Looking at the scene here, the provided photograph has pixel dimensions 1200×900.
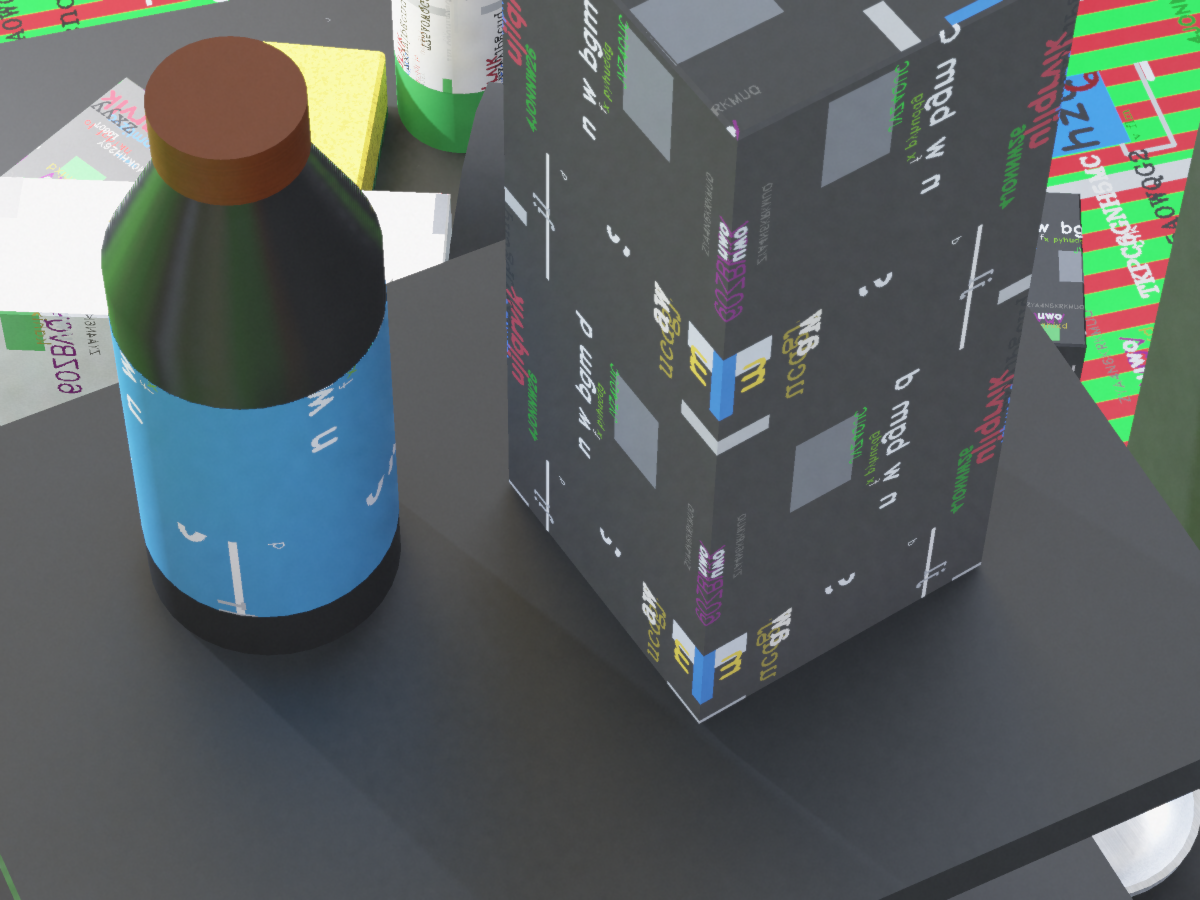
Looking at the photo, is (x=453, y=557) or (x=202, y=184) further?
(x=453, y=557)

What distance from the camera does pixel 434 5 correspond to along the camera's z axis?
60.53 inches

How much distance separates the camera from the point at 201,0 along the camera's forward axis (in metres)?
2.557

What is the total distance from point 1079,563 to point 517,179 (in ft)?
0.536

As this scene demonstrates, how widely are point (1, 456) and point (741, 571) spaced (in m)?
0.179

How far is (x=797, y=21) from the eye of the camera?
61.9 centimetres

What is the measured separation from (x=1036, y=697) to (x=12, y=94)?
963mm

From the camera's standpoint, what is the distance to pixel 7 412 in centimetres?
124.9

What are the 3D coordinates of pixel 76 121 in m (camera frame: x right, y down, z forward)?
(-0.209, -0.131, 1.445)

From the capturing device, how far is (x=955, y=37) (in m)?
0.621

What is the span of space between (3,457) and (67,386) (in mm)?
444

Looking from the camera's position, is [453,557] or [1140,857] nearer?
[453,557]

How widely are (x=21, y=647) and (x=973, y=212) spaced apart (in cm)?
23.2

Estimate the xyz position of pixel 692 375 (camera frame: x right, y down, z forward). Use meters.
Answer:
(0.017, -0.014, 0.670)

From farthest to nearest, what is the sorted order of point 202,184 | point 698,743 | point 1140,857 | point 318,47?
point 318,47, point 1140,857, point 698,743, point 202,184

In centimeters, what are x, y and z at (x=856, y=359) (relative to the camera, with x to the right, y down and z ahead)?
(4.8, -1.7, 68.3)

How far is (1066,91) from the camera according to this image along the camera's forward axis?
8.258 feet

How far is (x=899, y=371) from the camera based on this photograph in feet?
2.283

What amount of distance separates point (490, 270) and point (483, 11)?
0.729m

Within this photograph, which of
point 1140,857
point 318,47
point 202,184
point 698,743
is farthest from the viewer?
point 318,47

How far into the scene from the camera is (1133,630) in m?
0.772

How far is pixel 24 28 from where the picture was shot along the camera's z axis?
2.540 meters
